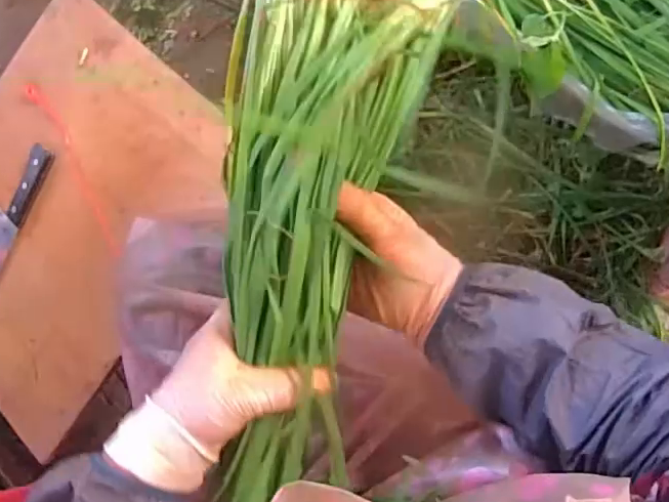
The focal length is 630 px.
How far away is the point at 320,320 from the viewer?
0.352 meters

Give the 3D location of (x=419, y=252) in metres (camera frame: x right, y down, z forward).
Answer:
(0.049, 0.001, 0.367)

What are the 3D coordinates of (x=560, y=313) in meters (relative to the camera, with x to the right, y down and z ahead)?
(0.124, 0.037, 0.332)

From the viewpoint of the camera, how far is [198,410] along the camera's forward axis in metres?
0.330

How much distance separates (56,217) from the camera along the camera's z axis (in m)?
0.638

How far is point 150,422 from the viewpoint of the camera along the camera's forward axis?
0.329 meters

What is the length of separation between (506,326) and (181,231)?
260 millimetres

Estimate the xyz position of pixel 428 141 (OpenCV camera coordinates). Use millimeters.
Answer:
(112, -130, 739)

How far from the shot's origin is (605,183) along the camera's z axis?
2.175ft

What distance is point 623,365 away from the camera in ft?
1.061

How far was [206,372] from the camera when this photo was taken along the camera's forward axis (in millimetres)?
343

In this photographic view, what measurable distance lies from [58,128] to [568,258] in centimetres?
59.3

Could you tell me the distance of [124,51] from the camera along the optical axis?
0.630 metres

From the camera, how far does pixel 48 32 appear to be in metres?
0.654
